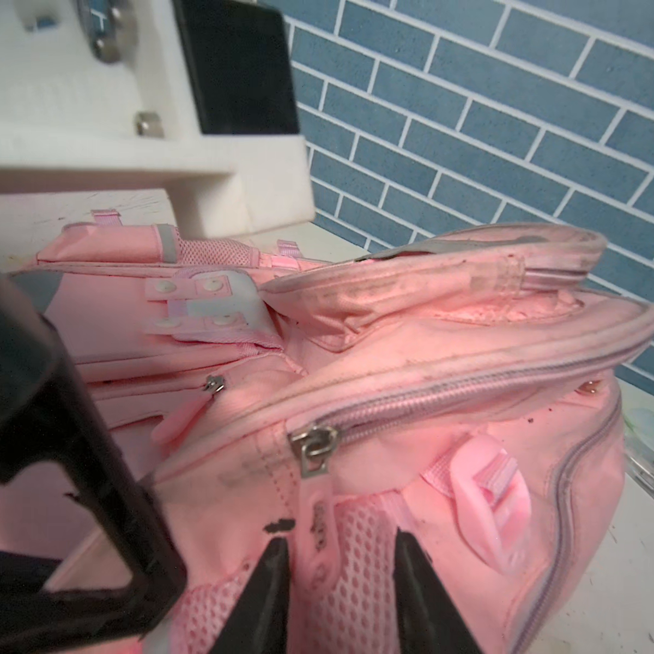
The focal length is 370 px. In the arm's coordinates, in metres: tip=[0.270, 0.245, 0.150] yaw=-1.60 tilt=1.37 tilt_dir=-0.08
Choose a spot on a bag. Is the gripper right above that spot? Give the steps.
Bag: pixel (428, 350)
Spot straight below the gripper: (332, 553)
Gap right in the image ≈ 0.024 m
Gap up in the image ≈ 0.048 m
Image right, in the arm's axes = (cos(yaw), sin(yaw)) = (cos(-1.60), sin(-1.60)) = (-0.029, -1.000)
Image up, in the arm's axes = (-sin(yaw), cos(yaw)) = (1.000, -0.029)
Move = gap right × image right + gap up × image up = 0.024 × (-0.029, -1.000) + 0.048 × (1.000, -0.029) = (0.047, -0.025) m
Goal = tip + move = (0.270, 0.245) + (0.047, -0.025) = (0.317, 0.220) m
Length of the move = √(0.047² + (-0.025)²) = 0.053 m
Lined up (within 0.02 m)? 0.053 ≥ 0.02, so no
